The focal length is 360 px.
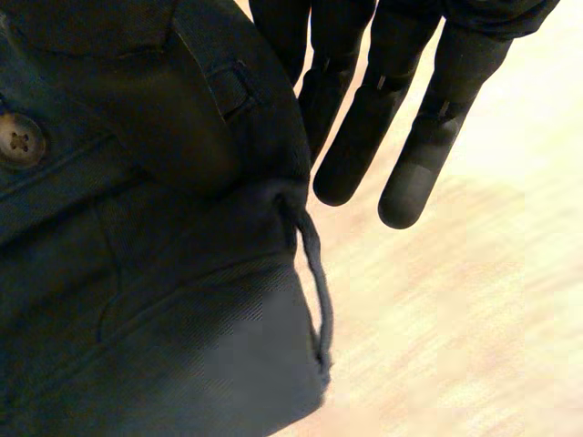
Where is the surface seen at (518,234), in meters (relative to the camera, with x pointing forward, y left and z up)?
(0.515, -0.333, -0.027)

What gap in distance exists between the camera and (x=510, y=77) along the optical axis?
1.614 feet

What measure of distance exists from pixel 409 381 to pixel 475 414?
10.6 cm

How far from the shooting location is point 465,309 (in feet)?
1.712

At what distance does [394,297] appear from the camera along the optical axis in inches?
21.01

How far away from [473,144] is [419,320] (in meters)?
0.266

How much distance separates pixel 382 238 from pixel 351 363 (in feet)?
0.648

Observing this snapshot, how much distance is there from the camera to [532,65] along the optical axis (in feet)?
1.597

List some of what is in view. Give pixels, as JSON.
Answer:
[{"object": "button", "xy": [18, 137]}]

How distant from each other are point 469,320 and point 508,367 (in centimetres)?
8.9

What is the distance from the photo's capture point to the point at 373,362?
54.2cm

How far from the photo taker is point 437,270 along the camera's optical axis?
527 mm

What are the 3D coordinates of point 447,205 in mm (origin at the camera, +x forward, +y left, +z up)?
(517, -230, 15)

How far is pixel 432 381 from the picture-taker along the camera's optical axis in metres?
0.534

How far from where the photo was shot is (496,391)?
1.713ft
